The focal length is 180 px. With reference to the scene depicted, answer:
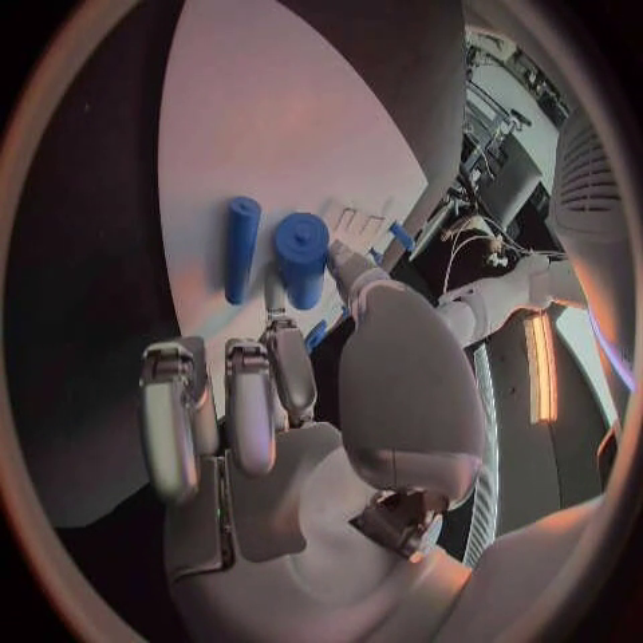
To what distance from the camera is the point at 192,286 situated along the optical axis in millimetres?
85

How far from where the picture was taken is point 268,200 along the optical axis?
8.8cm

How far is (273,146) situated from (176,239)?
0.056 m

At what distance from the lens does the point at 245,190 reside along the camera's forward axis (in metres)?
0.074

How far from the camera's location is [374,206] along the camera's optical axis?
17.7cm

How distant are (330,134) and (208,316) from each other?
0.393 feet

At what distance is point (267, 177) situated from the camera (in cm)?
7.7

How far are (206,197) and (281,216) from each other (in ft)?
0.160

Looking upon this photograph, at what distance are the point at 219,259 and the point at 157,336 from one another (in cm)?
5.8

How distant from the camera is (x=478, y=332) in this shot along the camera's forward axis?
0.305m

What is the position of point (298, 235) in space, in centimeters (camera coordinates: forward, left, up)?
(10.4, 1.1, 4.1)

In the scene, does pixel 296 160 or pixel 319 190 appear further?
pixel 319 190

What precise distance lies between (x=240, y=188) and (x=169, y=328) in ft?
0.267

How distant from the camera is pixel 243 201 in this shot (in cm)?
7.0

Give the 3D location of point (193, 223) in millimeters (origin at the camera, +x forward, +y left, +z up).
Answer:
(65, 55, 35)

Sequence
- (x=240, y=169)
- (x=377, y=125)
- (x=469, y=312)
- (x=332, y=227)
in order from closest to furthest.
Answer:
(x=240, y=169), (x=377, y=125), (x=332, y=227), (x=469, y=312)

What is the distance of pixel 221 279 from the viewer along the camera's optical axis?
0.328 ft

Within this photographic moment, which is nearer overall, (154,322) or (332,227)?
(154,322)

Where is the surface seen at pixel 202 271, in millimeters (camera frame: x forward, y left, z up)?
(86, 62, 22)

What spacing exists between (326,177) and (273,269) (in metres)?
0.063

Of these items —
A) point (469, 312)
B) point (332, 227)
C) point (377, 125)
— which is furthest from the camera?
point (469, 312)

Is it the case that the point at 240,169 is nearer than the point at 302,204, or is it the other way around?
the point at 240,169

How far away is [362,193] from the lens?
0.145 meters
